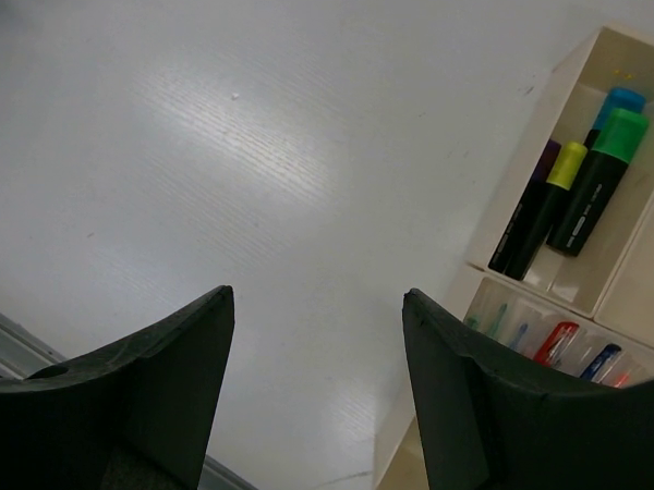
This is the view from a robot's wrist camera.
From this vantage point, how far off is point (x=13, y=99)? about 14.9 inches
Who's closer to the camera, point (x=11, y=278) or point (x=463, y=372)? point (x=463, y=372)
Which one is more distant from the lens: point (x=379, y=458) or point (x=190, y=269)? point (x=190, y=269)
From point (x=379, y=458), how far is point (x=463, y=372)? about 10.5 inches
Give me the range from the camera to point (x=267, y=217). about 14.0 inches
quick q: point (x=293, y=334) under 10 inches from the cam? no
